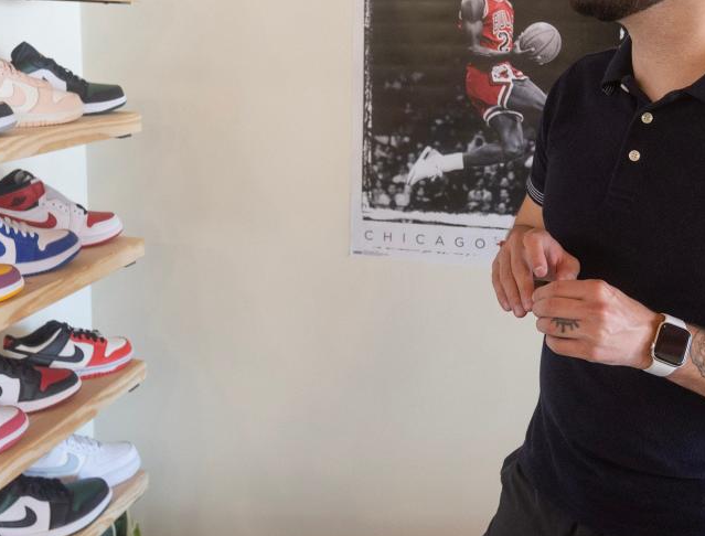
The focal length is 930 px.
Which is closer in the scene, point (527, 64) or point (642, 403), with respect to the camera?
point (642, 403)

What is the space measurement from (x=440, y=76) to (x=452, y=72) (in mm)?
29

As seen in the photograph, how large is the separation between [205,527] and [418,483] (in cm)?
59

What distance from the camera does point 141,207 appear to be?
2347mm

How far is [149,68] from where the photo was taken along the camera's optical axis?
7.41 ft

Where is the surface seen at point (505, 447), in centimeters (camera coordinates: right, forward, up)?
(36, 222, -41)

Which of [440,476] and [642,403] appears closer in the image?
[642,403]

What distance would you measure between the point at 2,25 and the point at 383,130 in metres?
0.88

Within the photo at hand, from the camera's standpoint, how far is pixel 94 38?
2281 millimetres

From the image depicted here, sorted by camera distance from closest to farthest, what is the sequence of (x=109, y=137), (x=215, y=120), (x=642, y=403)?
(x=642, y=403) → (x=109, y=137) → (x=215, y=120)

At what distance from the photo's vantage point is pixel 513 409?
2.19m

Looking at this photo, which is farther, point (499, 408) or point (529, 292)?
point (499, 408)

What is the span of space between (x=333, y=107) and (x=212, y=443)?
3.05 ft

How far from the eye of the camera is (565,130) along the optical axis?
1.58 m

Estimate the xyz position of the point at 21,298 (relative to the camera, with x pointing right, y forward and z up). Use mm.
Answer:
(-598, 1672, -53)

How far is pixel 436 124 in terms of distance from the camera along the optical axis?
6.91 feet

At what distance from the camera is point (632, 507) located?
4.75 ft

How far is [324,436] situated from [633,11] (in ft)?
4.39

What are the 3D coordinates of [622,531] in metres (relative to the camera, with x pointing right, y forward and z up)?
(0.41, 1.46, -0.40)

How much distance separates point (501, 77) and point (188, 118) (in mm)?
772

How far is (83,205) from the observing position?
2249 millimetres

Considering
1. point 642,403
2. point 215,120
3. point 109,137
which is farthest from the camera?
point 215,120

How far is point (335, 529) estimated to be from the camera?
2.38 metres
